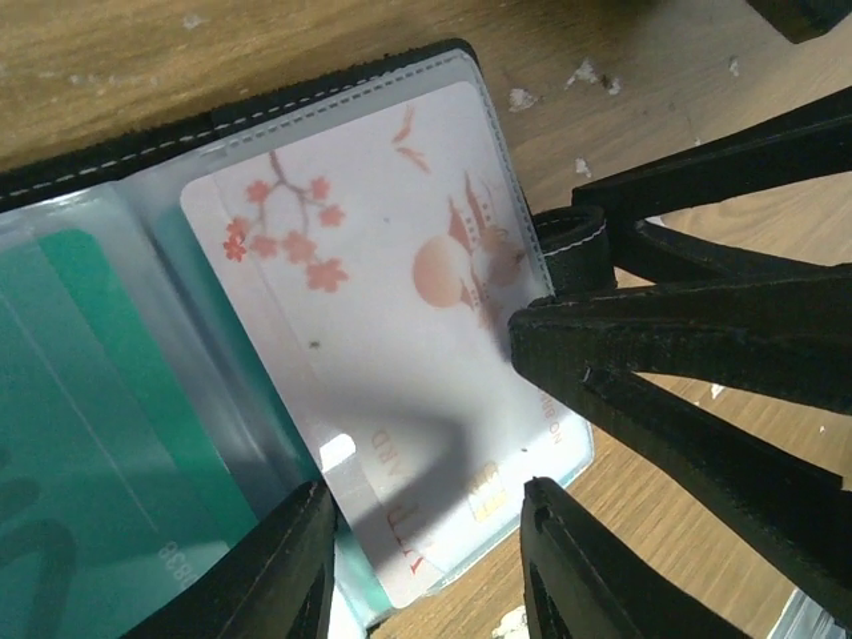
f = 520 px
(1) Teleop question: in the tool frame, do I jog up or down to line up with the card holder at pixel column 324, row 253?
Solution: Up
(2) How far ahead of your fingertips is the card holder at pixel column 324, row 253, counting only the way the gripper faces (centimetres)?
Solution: 0.9 centimetres
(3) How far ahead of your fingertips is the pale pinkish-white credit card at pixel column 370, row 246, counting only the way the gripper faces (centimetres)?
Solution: 1.3 centimetres
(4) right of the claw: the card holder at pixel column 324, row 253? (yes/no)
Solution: No
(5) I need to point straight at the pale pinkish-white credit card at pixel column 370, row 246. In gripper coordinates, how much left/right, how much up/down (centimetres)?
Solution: Left by 1.0 centimetres; up by 4.6 centimetres
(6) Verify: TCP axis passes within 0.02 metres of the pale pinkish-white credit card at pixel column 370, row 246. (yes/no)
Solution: No
